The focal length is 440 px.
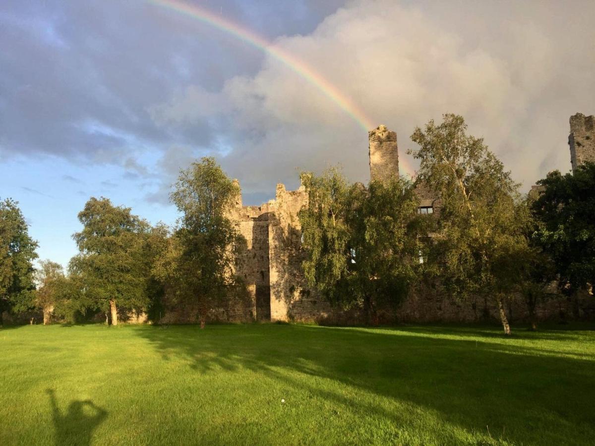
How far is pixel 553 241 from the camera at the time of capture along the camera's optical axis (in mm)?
18297

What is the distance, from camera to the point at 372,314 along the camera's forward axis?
28672 mm

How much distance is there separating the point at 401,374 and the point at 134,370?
6.62 m

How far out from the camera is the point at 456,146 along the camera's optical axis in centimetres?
2348

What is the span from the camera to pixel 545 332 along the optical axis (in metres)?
20.0

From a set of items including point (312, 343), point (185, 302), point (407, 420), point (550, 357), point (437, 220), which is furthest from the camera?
point (185, 302)

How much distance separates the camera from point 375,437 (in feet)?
18.6

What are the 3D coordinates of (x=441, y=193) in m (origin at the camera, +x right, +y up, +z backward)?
(7.76, 1.62, -23.59)

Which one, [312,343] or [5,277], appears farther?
[5,277]

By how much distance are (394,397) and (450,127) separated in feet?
62.1

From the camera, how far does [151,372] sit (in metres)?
10.7

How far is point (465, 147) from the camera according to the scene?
2338cm

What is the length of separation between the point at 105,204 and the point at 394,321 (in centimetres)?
2830

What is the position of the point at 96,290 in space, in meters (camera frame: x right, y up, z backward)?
(-16.16, -5.45, -35.31)

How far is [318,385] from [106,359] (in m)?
7.88

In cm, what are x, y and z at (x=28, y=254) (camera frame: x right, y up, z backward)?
(-2343, -274, -3816)

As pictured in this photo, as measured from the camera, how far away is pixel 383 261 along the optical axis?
84.4ft

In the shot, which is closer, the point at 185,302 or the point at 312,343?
the point at 312,343

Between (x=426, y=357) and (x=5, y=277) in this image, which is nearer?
(x=426, y=357)

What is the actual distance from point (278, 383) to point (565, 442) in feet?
17.4

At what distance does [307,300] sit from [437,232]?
12245mm

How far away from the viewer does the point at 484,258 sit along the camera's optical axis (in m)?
18.8

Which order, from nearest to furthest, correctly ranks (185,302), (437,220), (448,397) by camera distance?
1. (448,397)
2. (437,220)
3. (185,302)
